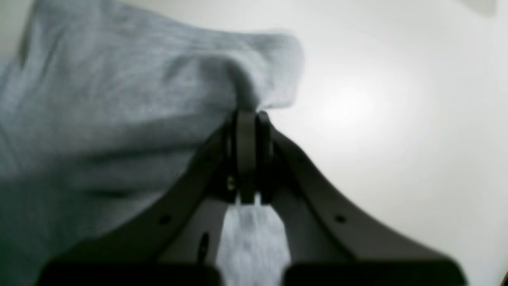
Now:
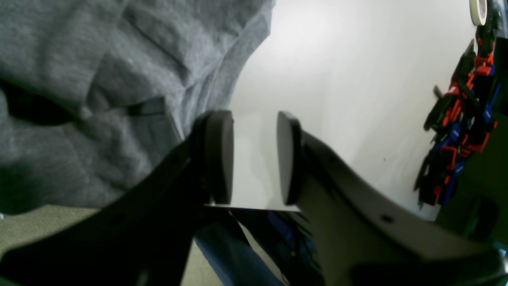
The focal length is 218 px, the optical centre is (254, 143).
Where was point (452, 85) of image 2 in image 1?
out of view
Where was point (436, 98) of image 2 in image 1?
out of view
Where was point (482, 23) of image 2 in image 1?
out of view
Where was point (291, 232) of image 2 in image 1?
out of view
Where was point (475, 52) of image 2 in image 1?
out of view
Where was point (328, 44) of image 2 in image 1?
out of view
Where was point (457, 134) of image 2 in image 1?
out of view
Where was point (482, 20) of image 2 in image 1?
out of view
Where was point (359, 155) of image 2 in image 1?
out of view
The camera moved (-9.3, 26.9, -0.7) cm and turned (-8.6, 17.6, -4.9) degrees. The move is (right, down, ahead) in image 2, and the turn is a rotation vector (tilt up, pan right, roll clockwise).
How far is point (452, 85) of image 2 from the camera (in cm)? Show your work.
In image 1: out of view, so can't triangulate
Estimated depth ≈ 51.9 cm
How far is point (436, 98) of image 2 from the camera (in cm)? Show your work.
In image 1: out of view, so can't triangulate
Estimated depth ≈ 50.5 cm
